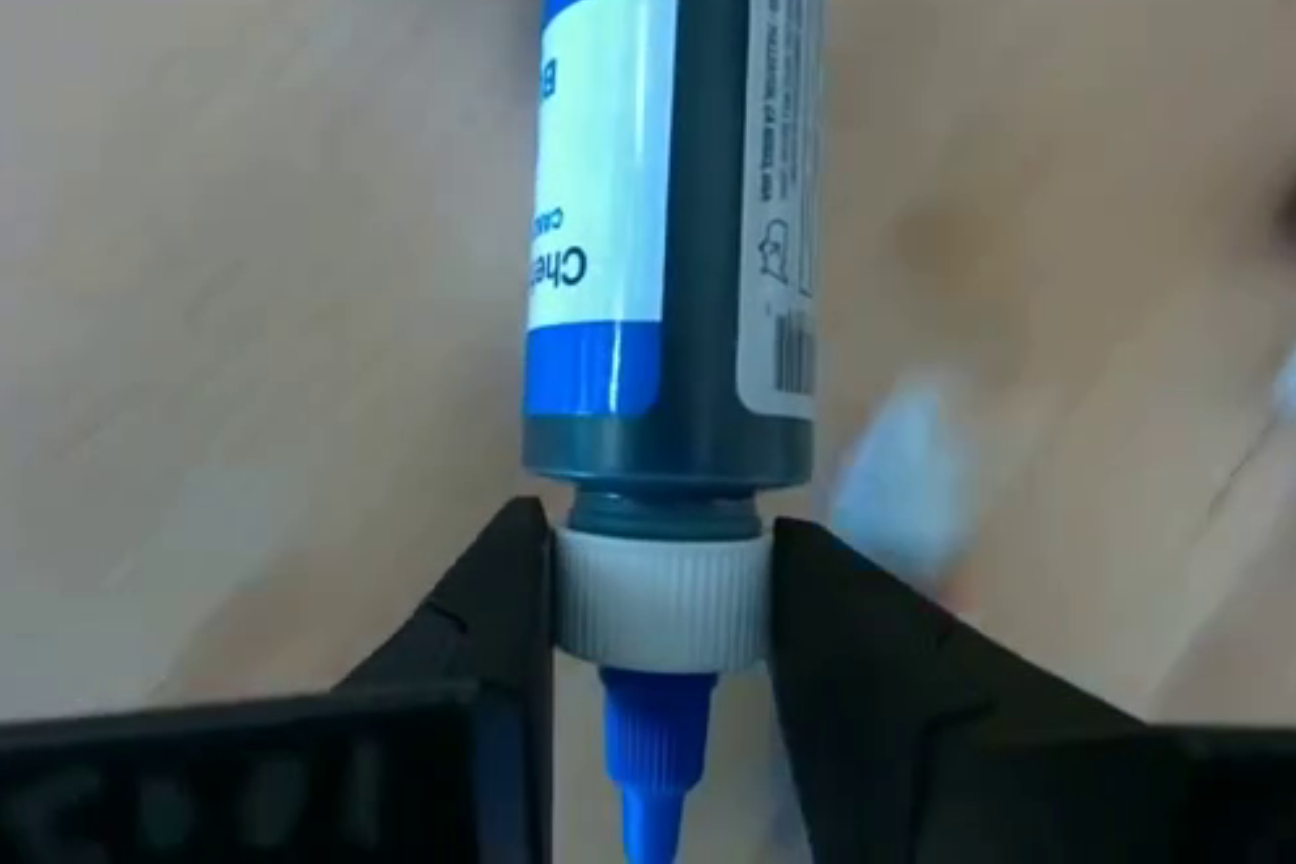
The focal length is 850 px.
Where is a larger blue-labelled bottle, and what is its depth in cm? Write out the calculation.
Pixel: (682, 69)
Endpoints: (527, 387), (812, 394)
Span in pixels = sqrt((812 - 527)**2 + (394 - 387)**2) = 285 px
True span ~ 3.1 cm
Distance from the camera = focal length * true span / span in pixels = 850 * 3.1 / 285 = 9.2 cm
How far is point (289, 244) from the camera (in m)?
0.119
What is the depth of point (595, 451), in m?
0.088
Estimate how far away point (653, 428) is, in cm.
8.7
